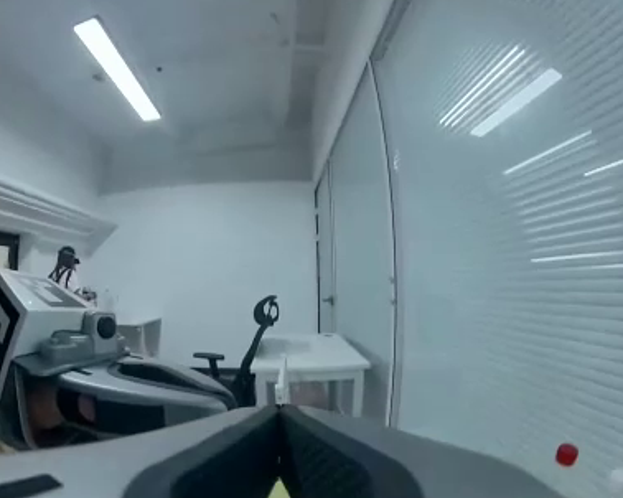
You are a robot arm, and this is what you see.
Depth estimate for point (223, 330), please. Approximately 291.5 cm.
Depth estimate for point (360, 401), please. Approximately 117.4 cm.
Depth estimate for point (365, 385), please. Approximately 140.3 cm.
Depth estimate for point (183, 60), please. Approximately 209.3 cm.
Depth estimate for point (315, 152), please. Approximately 301.3 cm.
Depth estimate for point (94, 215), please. Approximately 242.4 cm.
